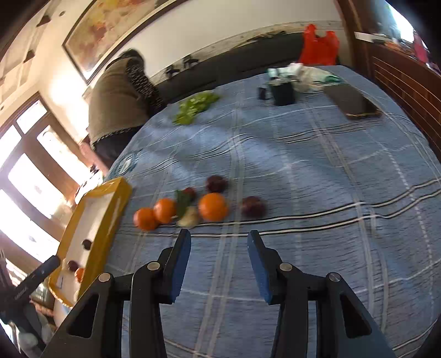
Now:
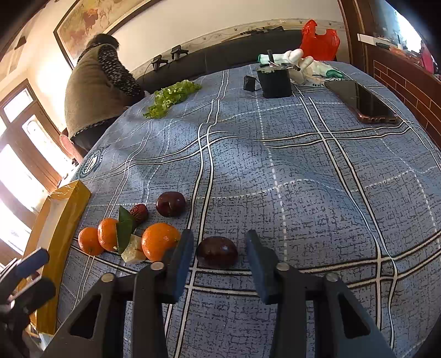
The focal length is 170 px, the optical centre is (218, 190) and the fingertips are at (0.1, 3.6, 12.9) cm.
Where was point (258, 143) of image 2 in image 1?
[273, 140]
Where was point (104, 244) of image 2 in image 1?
[161, 218]
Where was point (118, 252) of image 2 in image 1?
[175, 221]
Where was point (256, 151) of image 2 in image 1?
[272, 145]
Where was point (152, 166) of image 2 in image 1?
[192, 161]
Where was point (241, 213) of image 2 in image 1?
[265, 185]
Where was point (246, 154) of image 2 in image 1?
[265, 148]
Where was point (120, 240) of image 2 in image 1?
[178, 210]
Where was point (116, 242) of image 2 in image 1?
[175, 213]
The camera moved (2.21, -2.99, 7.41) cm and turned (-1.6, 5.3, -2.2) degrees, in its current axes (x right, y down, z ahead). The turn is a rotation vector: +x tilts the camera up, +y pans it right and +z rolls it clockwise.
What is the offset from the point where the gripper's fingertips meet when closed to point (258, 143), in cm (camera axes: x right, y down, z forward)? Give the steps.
In image 1: (273, 140)
Lens distortion: small
With the camera's turn undone = (273, 140) rotated by (1.6, -5.3, 2.2) degrees = (258, 138)
Shift in y = 138 - 143 = -5 px, too small to triangulate
Depth ≈ 17.1 cm
Right of the camera ≈ 4.3 cm
Down from the camera ≈ -4.9 cm
Offset = (right, down, depth) - fingertips = (4.3, -4.9, 17.1) - (0.1, 3.6, 12.9) = (4.2, -8.5, 4.2) cm
Is that point where the fingertips would close? no
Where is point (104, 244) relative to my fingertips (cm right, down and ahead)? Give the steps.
In image 1: (161, 218)
Lens distortion: too large to triangulate
Depth ≈ 14.5 cm
Right of the camera ≈ -12.2 cm
Down from the camera ≈ 5.8 cm
Offset = (right, down, depth) - fingertips = (-12.2, 5.8, 14.5) - (0.1, 3.6, 12.9) = (-12.3, 2.2, 1.6) cm
Is that point where the fingertips would close? no
